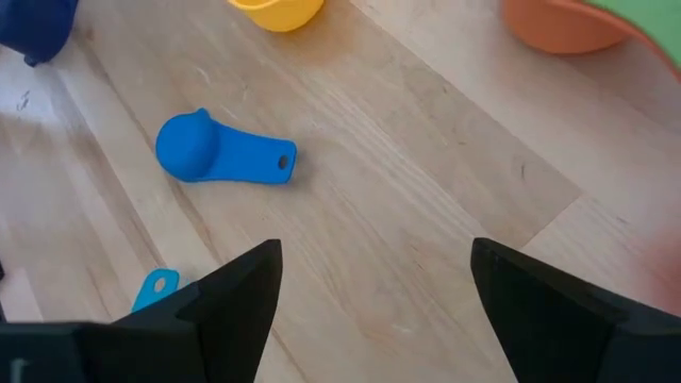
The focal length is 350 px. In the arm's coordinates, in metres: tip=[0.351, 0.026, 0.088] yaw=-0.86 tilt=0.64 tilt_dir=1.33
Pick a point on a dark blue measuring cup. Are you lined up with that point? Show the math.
Dark blue measuring cup: at (36, 20)
Spot straight below the gripper: (427, 250)
Error right in the image ≈ -0.364 m
Error up in the image ≈ 0.220 m
Image right, in the arm's axes = (cos(yaw), sin(yaw)) = (cos(-0.86), sin(-0.86)) = (0.652, -0.758)
Image up, in the arm's axes = (-sin(yaw), cos(yaw)) = (0.758, 0.652)
Move = error right × image right + error up × image up = -0.364 × (0.652, -0.758) + 0.220 × (0.758, 0.652) = (-0.071, 0.419) m
Goal = tip + move = (0.351, 0.026) + (-0.071, 0.419) = (0.280, 0.445) m
Length of the move = √((-0.071)² + 0.419²) = 0.425 m
Lined up (within 0.02 m)? 0.425 ≥ 0.02, so no
